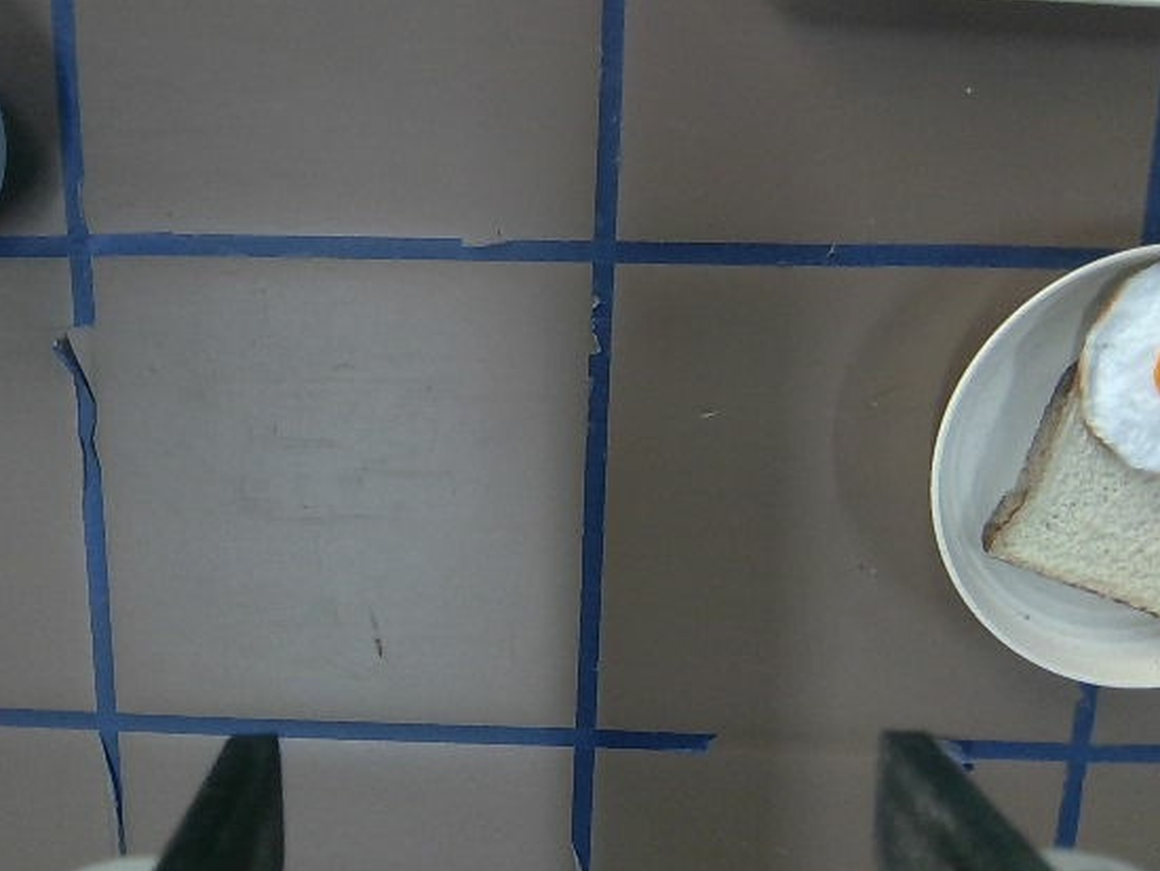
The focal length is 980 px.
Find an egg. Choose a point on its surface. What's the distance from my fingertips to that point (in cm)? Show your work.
Where the fingertips would meet: pixel (570, 757), depth ≈ 16.0 cm
Egg: pixel (1125, 344), depth ≈ 41.4 cm
Forward = object depth − fingertip depth = 41.4 − 16.0 = 25.4 cm
Right of the fingertips ≈ 25.5 cm
Down from the fingertips ≈ -8.4 cm
Total distance = √(forward² + right² + down²) = √(25.4² + 25.5² + (-8.4)²) = 37.0 cm
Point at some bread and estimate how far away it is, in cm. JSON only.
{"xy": [1083, 517], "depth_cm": 43.6}
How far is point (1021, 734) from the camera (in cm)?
47.7
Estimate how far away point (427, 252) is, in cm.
44.4
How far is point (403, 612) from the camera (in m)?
0.48
